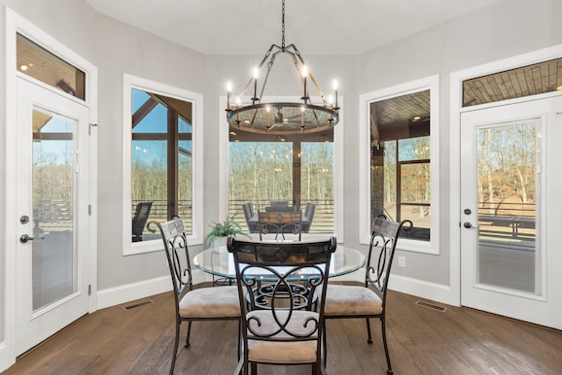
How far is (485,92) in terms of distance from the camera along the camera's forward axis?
324 cm

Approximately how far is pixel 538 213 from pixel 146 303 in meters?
4.03

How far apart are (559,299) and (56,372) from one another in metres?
4.04

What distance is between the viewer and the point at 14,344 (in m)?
2.25

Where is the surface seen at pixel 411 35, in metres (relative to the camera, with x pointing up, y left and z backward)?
(1.81, -1.56, -3.77)

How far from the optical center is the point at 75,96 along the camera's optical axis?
3.03 meters

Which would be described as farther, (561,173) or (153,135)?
(153,135)

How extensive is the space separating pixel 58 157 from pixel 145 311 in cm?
168

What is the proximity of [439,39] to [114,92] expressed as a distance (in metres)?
3.66

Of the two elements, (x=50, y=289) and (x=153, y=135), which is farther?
(x=153, y=135)

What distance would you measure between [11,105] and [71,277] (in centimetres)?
159

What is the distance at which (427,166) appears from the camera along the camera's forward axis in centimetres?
373

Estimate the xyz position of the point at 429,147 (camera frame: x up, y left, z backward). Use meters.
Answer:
(0.47, -1.75, -3.71)

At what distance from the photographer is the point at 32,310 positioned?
2477mm

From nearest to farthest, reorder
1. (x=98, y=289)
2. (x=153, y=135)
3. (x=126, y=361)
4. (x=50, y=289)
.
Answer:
1. (x=126, y=361)
2. (x=50, y=289)
3. (x=98, y=289)
4. (x=153, y=135)

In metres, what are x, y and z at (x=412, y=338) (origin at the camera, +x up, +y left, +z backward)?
(-1.27, -1.10, -2.59)

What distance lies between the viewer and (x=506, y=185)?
3082mm

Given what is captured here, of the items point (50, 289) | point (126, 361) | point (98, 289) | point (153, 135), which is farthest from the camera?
point (153, 135)

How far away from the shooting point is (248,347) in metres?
1.61

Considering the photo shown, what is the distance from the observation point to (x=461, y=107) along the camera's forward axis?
3.39 metres

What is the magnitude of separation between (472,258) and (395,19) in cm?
271

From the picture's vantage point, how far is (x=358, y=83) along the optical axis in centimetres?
427

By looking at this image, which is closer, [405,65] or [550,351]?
[550,351]
